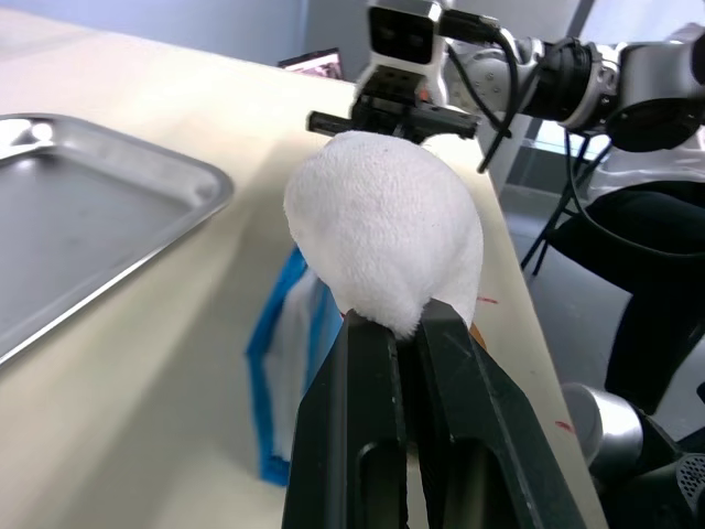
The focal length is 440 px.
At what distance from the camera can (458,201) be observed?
0.092 m

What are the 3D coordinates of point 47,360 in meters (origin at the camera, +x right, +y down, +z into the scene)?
(-0.143, 0.046, 0.202)

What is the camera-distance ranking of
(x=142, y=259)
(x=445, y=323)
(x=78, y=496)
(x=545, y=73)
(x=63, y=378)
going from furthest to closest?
1. (x=545, y=73)
2. (x=142, y=259)
3. (x=63, y=378)
4. (x=78, y=496)
5. (x=445, y=323)

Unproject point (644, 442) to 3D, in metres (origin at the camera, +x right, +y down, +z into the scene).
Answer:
(0.242, 0.148, 0.349)

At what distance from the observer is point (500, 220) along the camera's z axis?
390 mm

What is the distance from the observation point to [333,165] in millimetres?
90

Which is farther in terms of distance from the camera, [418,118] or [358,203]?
[418,118]

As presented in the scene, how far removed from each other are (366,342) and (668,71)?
362mm

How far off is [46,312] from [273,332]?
12.6 centimetres

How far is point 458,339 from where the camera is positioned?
0.229 ft

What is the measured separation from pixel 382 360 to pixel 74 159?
38.7 cm

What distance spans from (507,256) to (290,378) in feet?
0.784

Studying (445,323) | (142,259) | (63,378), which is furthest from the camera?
(142,259)

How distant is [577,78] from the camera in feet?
1.077

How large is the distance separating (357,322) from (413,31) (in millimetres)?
231

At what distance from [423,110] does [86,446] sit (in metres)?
0.253

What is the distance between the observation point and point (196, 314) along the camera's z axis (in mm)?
240

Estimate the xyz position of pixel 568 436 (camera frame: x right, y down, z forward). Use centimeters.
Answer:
(11.3, 9.0, 22.0)

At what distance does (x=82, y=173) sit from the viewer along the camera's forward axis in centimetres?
34.1

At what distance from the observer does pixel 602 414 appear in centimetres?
35.7

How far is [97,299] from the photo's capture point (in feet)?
0.777

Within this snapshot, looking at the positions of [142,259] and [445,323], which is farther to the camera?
[142,259]

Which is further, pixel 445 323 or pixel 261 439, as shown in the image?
pixel 261 439
